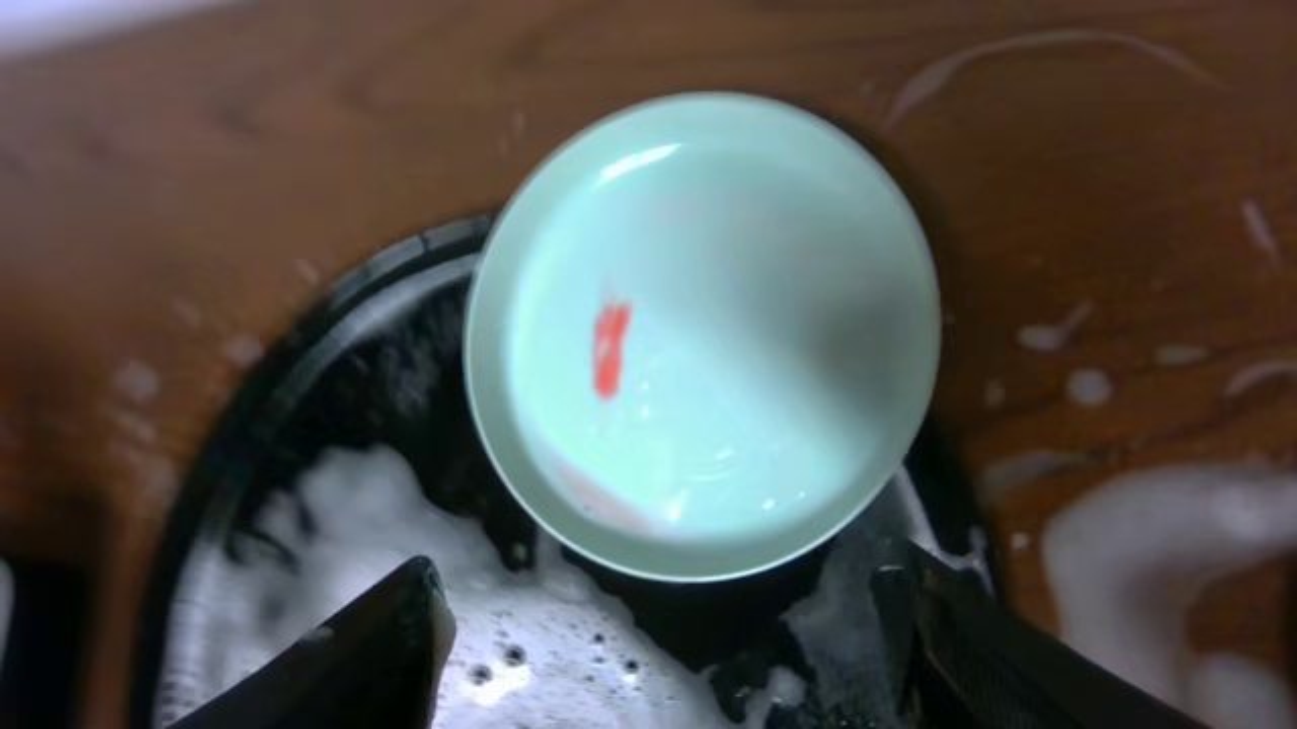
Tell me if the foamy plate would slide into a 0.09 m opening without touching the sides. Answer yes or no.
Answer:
no
